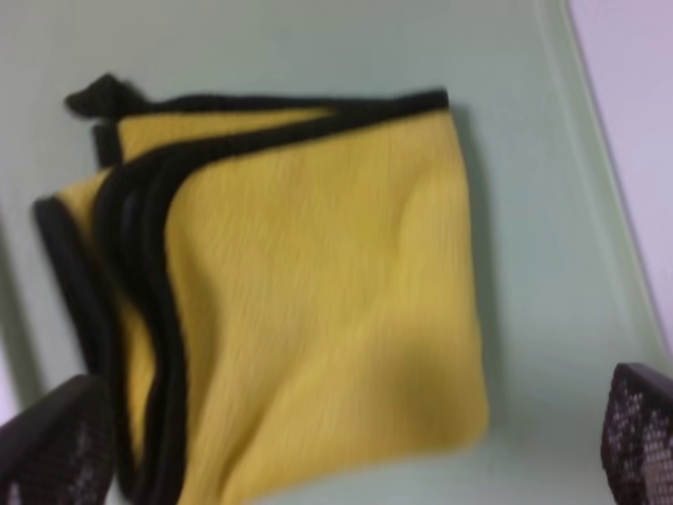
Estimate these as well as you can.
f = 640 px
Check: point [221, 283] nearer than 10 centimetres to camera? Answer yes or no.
no
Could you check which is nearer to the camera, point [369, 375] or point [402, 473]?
point [369, 375]
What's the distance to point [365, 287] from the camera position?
24 centimetres
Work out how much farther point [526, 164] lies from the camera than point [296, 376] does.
5 centimetres
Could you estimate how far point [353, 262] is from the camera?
24 centimetres
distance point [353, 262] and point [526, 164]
10 centimetres
